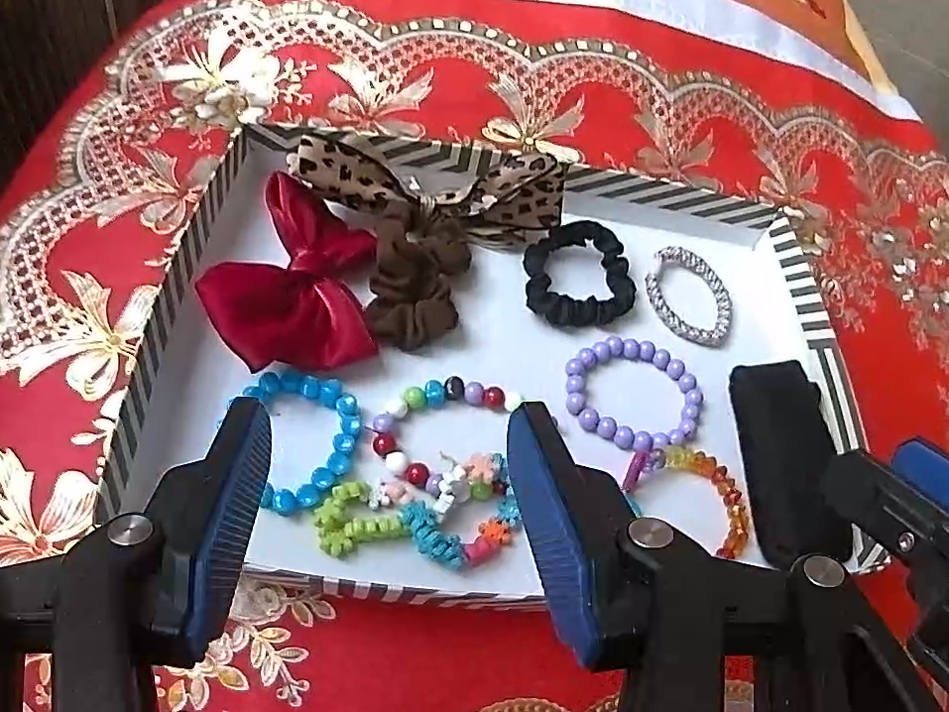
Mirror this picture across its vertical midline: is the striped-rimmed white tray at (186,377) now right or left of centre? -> right
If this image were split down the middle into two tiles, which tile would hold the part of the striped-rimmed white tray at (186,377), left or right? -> left
